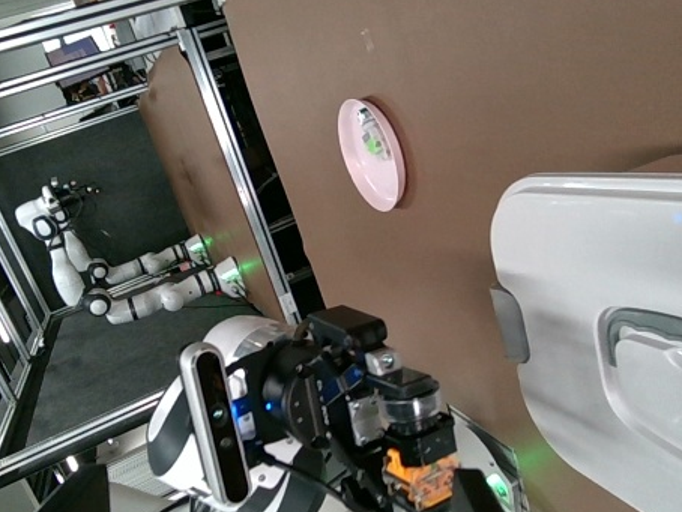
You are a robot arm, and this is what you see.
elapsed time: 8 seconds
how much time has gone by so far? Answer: 8 seconds have gone by.
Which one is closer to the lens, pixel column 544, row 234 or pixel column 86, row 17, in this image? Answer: Pixel column 544, row 234
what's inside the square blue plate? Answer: the plate is actually pink and oval
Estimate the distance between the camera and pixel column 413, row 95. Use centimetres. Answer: Roughly 76.8 cm
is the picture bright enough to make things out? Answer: yes, it's well lit
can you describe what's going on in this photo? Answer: a robot arm with a camera and black gripper is by a brown table holding a pink dish with a small item in it and a big white plastic lid or container, with more white robot arms in the background.
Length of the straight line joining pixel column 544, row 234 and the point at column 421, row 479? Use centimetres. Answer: Roughly 17.5 cm
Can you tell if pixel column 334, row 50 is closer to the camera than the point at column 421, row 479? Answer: No
